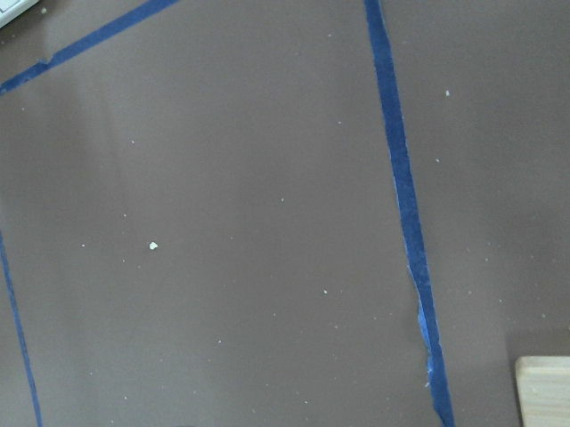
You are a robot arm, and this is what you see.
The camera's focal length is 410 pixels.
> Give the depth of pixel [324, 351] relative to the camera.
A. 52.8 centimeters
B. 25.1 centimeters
B
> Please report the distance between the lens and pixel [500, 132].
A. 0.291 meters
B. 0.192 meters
B
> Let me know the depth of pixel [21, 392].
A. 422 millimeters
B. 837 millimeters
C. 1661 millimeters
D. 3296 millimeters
A
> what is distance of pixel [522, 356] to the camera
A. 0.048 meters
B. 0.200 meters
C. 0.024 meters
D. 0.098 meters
B
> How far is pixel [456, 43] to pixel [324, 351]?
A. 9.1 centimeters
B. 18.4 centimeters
B
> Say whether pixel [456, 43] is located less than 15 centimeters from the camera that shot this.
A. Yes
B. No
B
